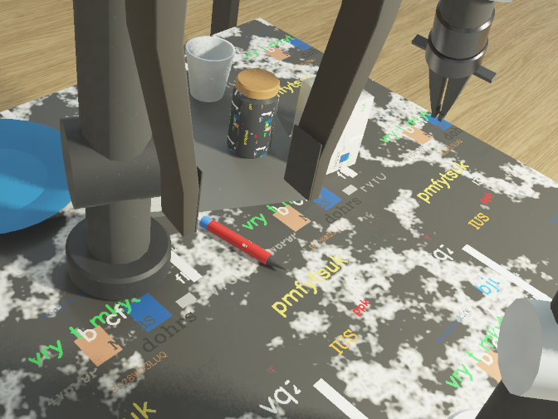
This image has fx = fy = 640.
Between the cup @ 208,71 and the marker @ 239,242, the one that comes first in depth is the marker.
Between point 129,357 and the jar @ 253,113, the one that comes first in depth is point 129,357.
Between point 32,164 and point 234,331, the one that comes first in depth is point 234,331.
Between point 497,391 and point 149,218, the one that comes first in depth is point 497,391.
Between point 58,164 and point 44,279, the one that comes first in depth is point 44,279.
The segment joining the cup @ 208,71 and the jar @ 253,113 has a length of 15 centimetres.
